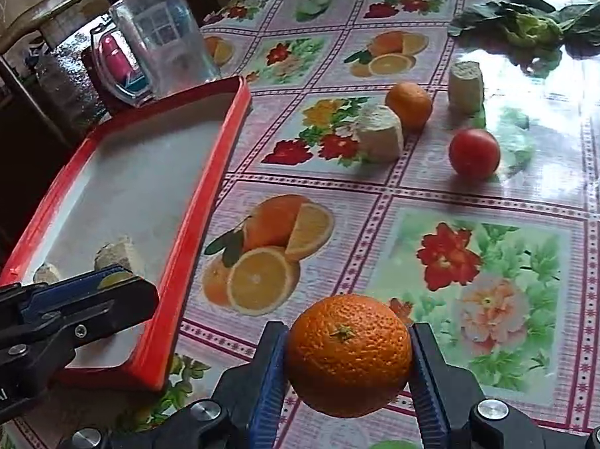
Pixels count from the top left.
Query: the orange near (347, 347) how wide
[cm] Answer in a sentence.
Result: The estimated width of the orange near (347, 347) is 3.3cm.
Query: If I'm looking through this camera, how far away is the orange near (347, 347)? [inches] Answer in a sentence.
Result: Looking through the camera, the orange near (347, 347) is about 3.9in away.
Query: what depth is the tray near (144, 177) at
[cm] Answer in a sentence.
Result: Measured from the camera, the tray near (144, 177) is 34.1cm away.
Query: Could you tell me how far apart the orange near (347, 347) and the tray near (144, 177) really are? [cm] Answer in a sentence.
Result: Taking depth into account, the orange near (347, 347) and the tray near (144, 177) are 31.3cm apart.
